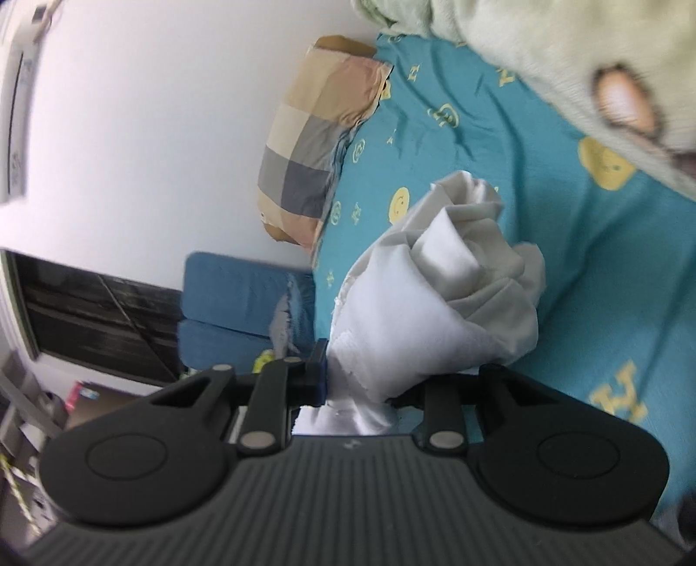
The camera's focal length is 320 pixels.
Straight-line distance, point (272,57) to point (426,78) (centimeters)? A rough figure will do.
79
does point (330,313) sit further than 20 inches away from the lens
Yep
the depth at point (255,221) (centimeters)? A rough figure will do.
136
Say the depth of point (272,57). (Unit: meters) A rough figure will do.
1.01
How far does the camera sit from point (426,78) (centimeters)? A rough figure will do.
54
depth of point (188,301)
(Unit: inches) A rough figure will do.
56
